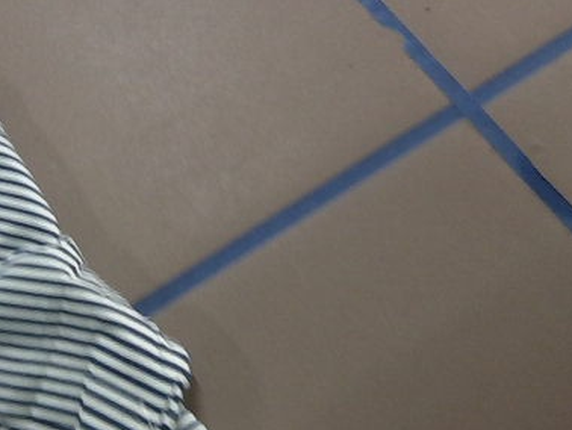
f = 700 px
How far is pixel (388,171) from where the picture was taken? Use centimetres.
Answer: Approximately 35.0 cm.
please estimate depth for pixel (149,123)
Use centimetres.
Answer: Roughly 36.2 cm from the viewpoint.
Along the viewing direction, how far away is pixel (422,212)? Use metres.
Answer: It's roughly 0.341 m from the lens.
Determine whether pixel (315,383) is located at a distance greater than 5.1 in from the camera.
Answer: yes
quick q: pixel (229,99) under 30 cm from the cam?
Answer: no
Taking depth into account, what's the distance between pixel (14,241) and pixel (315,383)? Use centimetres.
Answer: Best guess: 15.5 cm.
